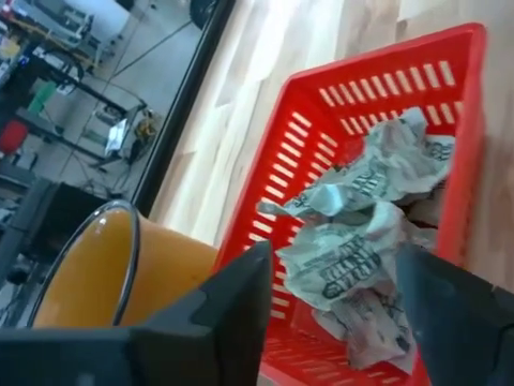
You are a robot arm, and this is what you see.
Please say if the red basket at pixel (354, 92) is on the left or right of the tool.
right
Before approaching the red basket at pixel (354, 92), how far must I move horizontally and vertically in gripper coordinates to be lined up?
right by 1.8 cm, up by 4.3 cm
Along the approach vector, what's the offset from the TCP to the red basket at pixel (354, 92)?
approx. 10.4 cm
